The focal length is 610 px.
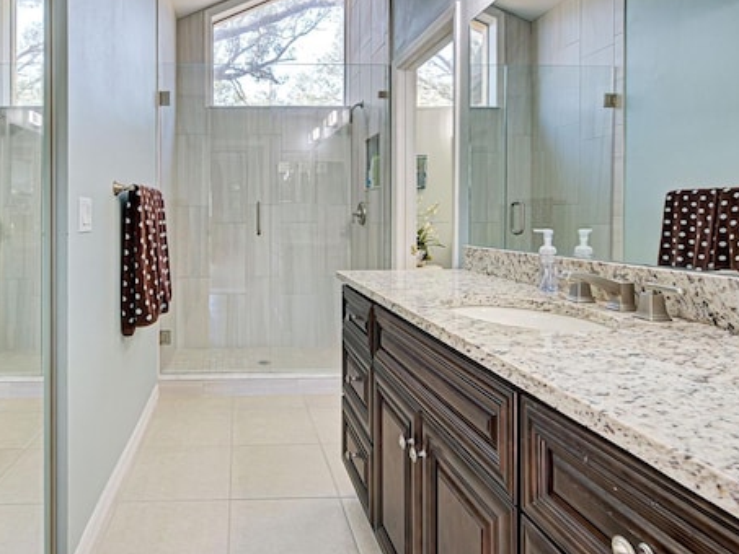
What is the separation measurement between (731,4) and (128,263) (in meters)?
2.16

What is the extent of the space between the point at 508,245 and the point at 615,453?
188 cm

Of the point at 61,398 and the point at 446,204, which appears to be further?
the point at 446,204

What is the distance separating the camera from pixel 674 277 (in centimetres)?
150

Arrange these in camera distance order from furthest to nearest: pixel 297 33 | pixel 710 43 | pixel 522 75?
pixel 297 33 > pixel 522 75 > pixel 710 43

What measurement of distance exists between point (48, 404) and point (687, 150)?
1.79 metres

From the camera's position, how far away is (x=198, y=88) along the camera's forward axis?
3.97 m

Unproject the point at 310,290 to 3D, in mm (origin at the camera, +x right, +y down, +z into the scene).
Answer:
(-416, 96, 4225)

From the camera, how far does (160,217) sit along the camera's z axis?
2959 millimetres

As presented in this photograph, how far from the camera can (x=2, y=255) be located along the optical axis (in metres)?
1.39

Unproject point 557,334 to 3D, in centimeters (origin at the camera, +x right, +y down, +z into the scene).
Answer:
(36, 11, 121)

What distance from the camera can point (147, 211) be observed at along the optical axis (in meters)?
2.60

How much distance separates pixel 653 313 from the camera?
1439 millimetres

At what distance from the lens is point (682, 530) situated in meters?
0.63

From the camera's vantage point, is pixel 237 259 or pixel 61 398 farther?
pixel 237 259

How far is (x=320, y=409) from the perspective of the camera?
363 centimetres

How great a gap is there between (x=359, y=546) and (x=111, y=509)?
3.09ft

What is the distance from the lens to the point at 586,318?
1.56 metres

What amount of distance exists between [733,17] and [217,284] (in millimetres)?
3344

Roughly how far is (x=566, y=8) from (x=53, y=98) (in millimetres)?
1665

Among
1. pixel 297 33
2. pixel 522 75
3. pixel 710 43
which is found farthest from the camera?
pixel 297 33

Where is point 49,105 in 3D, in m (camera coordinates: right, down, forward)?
(-0.89, -0.48, 1.62)

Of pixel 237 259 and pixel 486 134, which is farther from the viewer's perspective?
pixel 237 259
